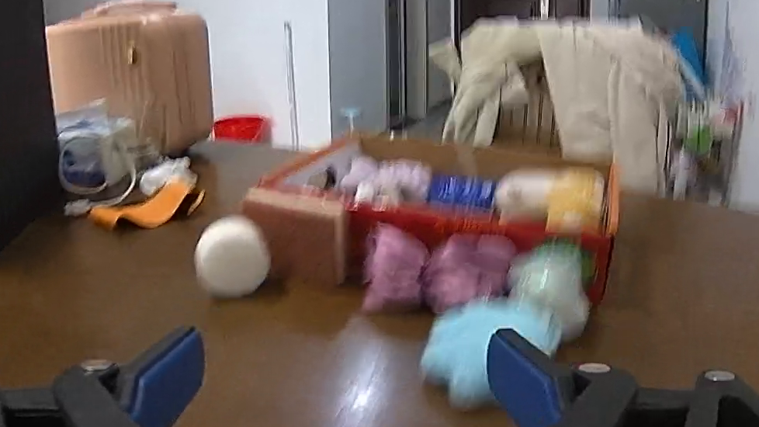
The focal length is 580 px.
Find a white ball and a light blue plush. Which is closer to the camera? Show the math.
White ball: pixel (230, 256), depth ≈ 47.1 cm
Light blue plush: pixel (469, 344), depth ≈ 35.9 cm
Depths: 35.9 < 47.1
Closer: light blue plush
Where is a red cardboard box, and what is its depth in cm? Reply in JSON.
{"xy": [302, 172], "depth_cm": 61.8}
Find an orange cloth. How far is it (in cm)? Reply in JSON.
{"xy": [147, 208], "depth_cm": 67.1}
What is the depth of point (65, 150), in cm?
77.7
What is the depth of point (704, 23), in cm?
251.1
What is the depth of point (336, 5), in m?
3.063
